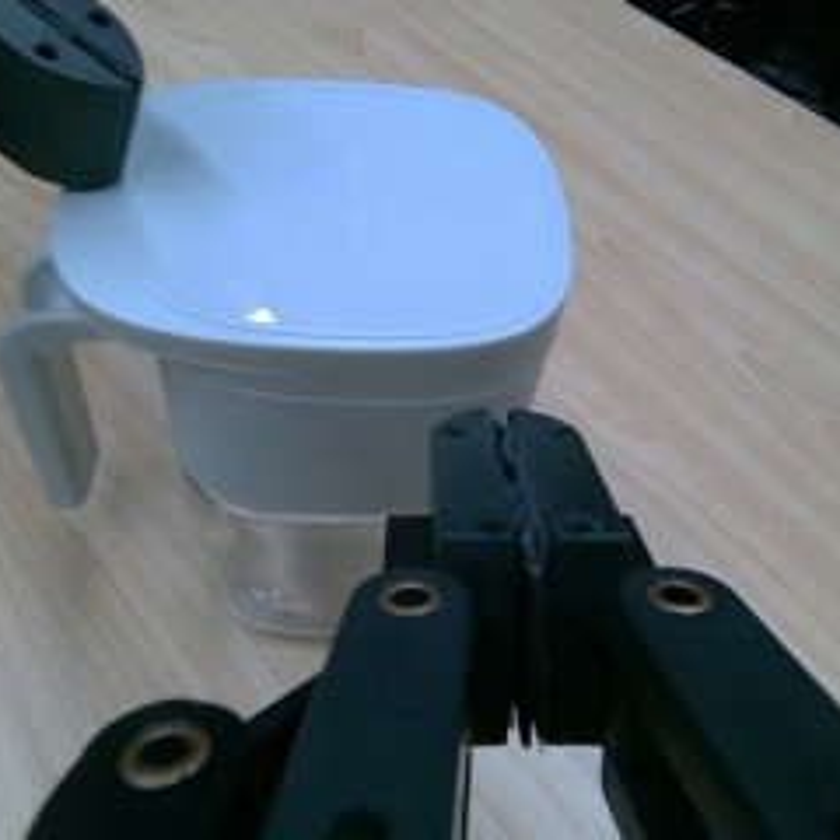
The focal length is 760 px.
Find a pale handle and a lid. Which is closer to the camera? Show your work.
Pale handle: at (33, 355), depth ≈ 14.5 cm
Lid: at (330, 215), depth ≈ 11.2 cm
Comparison: 11.2 < 14.5
Answer: lid
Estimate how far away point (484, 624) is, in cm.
7.5
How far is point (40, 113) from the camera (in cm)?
11.2
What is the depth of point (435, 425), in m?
0.10
